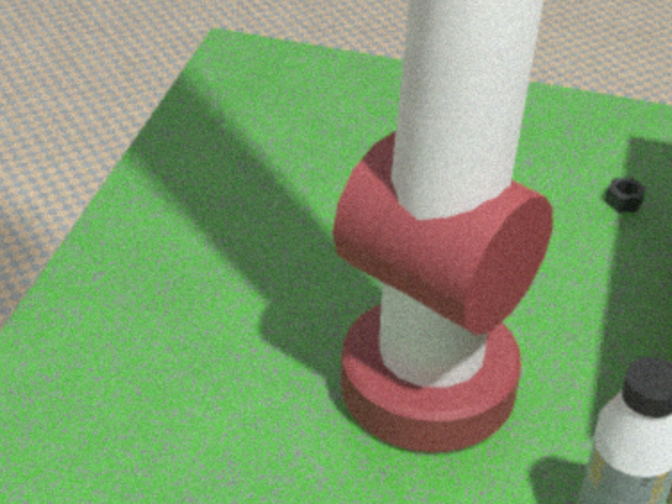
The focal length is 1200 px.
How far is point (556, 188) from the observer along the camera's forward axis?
907mm

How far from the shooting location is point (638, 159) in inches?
36.93

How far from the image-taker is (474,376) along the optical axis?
0.705 metres

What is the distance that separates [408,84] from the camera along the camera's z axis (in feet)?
1.956

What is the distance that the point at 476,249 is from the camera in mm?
608

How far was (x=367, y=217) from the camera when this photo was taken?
2.105ft

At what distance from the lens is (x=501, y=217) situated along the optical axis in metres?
0.610
